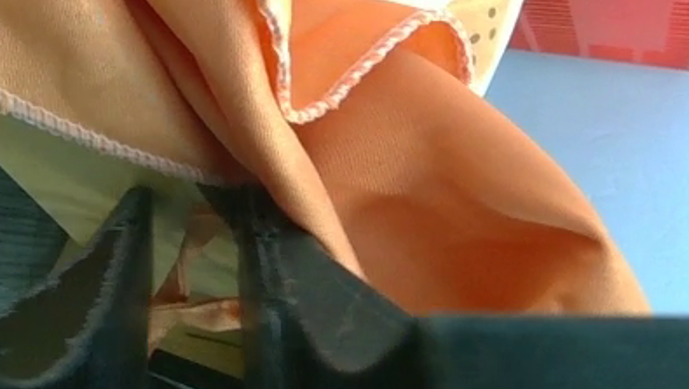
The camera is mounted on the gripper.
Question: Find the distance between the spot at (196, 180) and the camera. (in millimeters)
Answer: 127

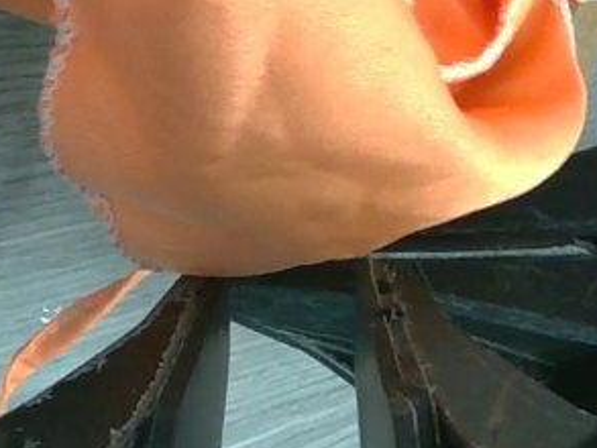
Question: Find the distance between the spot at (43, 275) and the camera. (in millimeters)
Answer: 218

